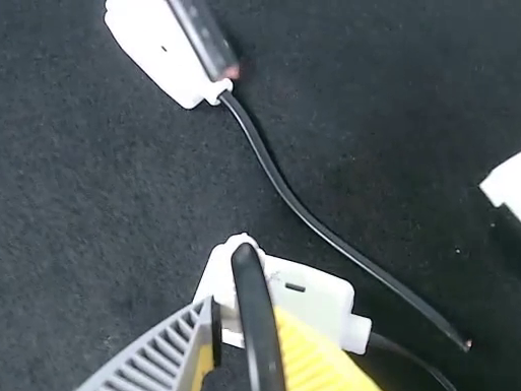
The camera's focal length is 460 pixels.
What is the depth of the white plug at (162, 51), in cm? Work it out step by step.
Real size ≈ 2.2 cm
Opposite edges: (142, 68), (184, 34)
Apparent size = sqrt((184 - 142)^2 + (68 - 34)^2) = 54 px
Distance from the camera = focal length * real size / apparent size = 460 * 2.2 / 54 = 18.7 cm
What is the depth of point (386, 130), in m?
0.17
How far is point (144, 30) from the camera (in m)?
0.18
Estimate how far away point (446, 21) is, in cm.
18.3
